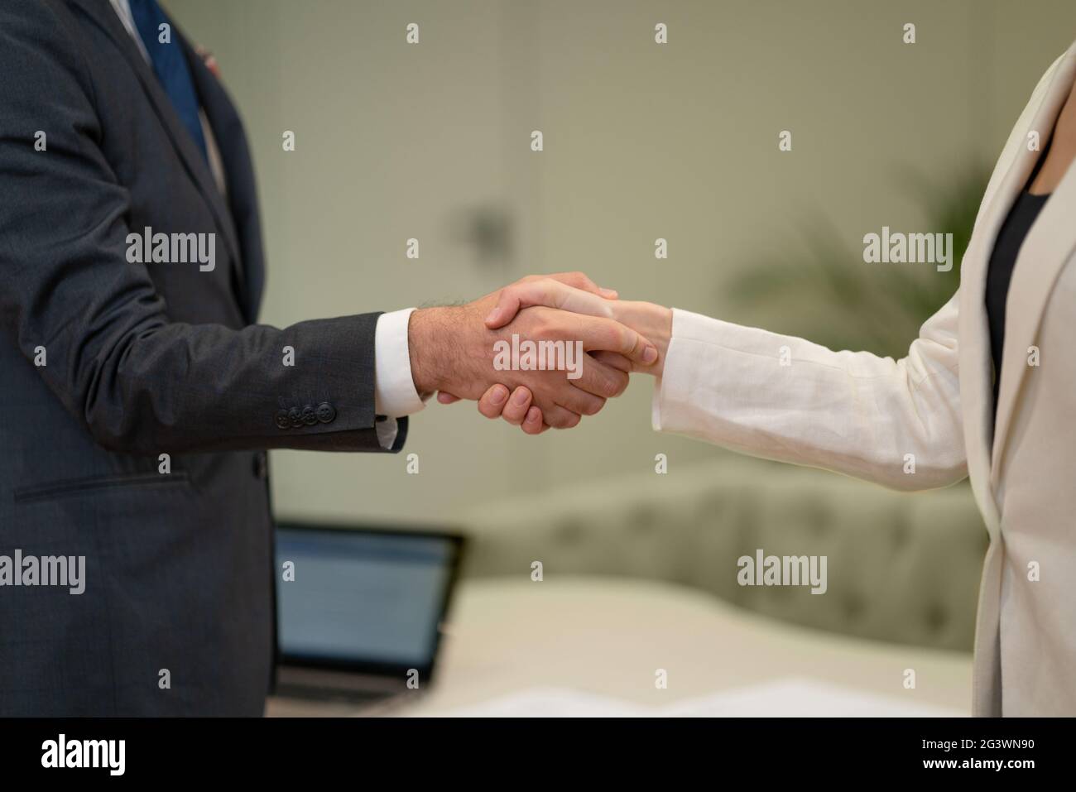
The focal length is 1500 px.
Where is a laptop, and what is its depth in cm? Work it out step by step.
Position in the image: (359, 610)
Edges: (280, 694), (433, 533)
Size in the image = √((433 - 280)² + (694 - 533)²) = 222 px
Physical size ≈ 25.3 cm
Depth = focal length × physical size / size in the image = 1500 × 25.3 / 222 = 170.9 cm
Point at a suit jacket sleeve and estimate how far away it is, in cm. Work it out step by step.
Position in the image: (819, 400)
Edges: (662, 376), (961, 422)
Size in the image = √((961 - 662)² + (422 - 376)²) = 303 px
Physical size ≈ 25.9 cm
Depth = focal length × physical size / size in the image = 1500 × 25.9 / 303 = 128.2 cm
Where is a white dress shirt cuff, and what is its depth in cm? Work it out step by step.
Position in the image: (394, 367)
Edges: (391, 312), (396, 416)
Size in the image = √((396 - 391)² + (416 - 312)²) = 104 px
Physical size ≈ 8.7 cm
Depth = focal length × physical size / size in the image = 1500 × 8.7 / 104 = 125.5 cm
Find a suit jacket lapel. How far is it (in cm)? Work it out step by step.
Position in the image: (235, 180)
Edges: (185, 40), (256, 318)
Size in the image = √((256 - 185)² + (318 - 40)²) = 287 px
Physical size ≈ 26.9 cm
Depth = focal length × physical size / size in the image = 1500 × 26.9 / 287 = 140.6 cm
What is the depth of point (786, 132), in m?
2.378
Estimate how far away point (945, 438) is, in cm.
125.6
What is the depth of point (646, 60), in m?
2.415
